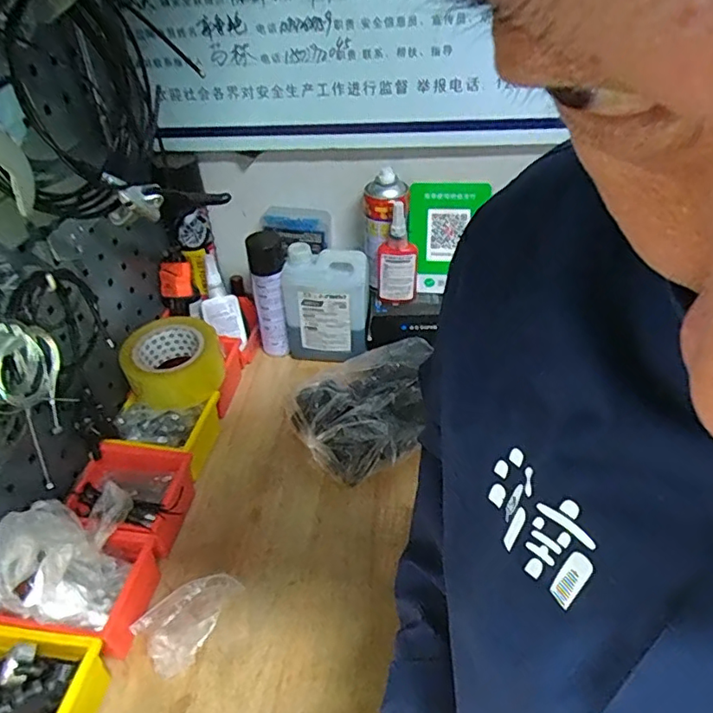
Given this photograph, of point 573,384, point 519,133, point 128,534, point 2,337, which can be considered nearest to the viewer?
point 573,384

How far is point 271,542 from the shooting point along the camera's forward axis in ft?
2.094

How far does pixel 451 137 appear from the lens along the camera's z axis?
0.716m

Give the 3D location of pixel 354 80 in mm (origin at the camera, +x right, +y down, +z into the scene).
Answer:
(-3, -339, 681)

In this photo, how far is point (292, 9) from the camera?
636 millimetres

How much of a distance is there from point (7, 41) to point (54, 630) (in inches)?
19.51

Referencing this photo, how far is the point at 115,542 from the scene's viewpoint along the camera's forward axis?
0.561 m

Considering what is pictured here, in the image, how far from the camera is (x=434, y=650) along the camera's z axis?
368 mm

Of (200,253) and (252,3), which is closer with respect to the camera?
(252,3)

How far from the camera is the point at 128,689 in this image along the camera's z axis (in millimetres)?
521

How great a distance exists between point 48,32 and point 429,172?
0.454m

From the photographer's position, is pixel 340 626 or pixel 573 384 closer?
pixel 573 384

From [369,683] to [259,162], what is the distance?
655 mm

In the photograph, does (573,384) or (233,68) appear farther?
(233,68)

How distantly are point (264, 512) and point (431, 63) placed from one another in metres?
0.574

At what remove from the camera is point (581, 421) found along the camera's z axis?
229 millimetres

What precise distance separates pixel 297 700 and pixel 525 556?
37.5cm

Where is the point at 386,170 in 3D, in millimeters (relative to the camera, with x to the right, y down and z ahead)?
(40, -249, 738)

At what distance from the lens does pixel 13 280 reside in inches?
21.00

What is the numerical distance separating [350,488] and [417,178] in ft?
1.377

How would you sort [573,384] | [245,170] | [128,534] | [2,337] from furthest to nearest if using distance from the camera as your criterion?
1. [245,170]
2. [128,534]
3. [2,337]
4. [573,384]

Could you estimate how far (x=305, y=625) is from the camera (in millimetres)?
563

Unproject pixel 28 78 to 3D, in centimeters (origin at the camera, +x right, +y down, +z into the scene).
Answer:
(-29.8, -25.2, 50.3)
